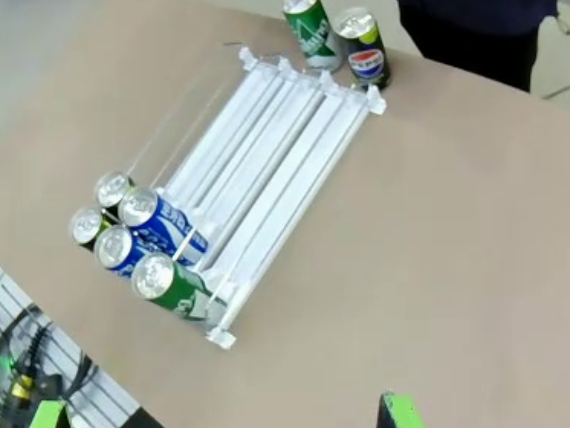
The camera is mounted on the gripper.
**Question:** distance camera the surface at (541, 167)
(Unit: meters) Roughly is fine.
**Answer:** about 0.62 m

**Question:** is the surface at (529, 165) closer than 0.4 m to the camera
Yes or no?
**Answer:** no

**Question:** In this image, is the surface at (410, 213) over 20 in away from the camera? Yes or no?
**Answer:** yes

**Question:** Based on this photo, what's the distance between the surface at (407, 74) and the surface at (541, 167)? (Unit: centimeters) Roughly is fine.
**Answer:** about 23 cm

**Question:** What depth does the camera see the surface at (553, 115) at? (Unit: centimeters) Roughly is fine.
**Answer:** about 64 cm

